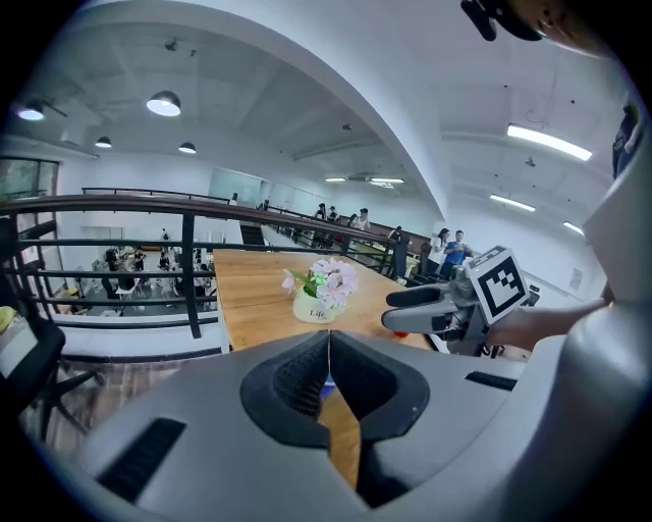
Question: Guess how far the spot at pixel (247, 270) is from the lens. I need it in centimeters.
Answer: Estimated at 58.9 centimeters.

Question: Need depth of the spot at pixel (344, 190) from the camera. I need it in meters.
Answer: The camera is 6.130 meters from the spot at pixel (344, 190).

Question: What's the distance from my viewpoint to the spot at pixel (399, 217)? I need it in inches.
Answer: It's 202.1 inches away.

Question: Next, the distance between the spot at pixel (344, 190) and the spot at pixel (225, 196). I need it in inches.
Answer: Around 182.3 inches, point to point.

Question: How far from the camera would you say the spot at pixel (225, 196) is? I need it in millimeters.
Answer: Estimated at 4708 millimeters.

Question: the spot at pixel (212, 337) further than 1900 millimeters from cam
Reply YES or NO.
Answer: NO

